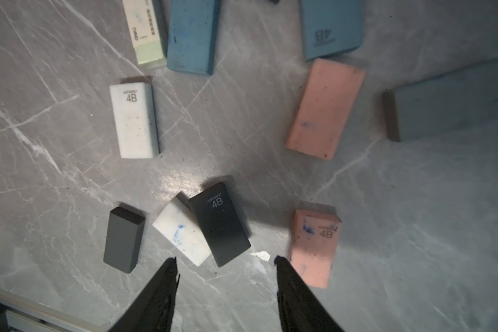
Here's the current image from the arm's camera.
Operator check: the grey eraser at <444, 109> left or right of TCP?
right
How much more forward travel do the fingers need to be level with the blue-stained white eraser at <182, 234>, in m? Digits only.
0.033
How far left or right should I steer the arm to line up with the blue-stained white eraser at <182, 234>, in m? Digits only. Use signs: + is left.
0.032
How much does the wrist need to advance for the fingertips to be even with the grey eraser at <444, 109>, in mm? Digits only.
26
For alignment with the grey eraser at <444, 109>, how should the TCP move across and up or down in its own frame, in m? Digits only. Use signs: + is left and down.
[-0.101, -0.069]
